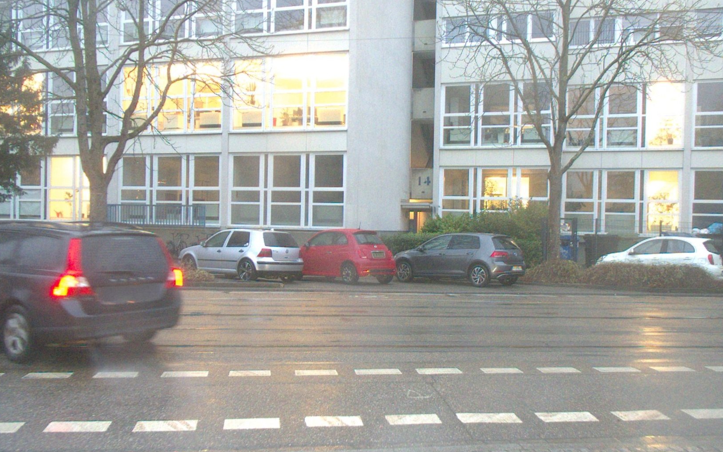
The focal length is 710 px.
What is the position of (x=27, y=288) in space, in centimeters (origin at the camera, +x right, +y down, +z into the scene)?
(-362, 64, 777)

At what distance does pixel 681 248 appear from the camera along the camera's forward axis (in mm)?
21861

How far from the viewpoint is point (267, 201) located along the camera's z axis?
94.3 feet

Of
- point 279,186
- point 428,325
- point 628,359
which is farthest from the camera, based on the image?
point 279,186

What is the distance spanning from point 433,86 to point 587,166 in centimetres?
952

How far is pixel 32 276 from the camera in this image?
25.1 feet

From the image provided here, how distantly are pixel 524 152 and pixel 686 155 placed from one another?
709 cm

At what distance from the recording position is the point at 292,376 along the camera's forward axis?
7.73 meters

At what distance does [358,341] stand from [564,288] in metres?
11.3

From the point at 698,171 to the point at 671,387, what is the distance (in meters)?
27.0

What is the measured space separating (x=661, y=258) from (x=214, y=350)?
1656 cm

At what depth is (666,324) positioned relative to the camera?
12138 millimetres

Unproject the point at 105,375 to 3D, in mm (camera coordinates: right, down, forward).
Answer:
(-2772, 1542, 7751)

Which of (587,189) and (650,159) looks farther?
(587,189)

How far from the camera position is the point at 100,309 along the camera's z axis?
7.72 m

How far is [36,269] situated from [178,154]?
23357mm

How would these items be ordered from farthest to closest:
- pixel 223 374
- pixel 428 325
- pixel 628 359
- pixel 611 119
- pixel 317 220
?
1. pixel 611 119
2. pixel 317 220
3. pixel 428 325
4. pixel 628 359
5. pixel 223 374

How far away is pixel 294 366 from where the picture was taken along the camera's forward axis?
827 cm

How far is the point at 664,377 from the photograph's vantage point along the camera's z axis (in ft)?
26.1

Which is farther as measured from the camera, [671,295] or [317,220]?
[317,220]

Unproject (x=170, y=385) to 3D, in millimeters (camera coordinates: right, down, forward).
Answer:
(-2000, 1590, 7482)

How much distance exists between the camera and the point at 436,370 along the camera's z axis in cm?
812

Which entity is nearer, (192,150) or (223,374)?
(223,374)
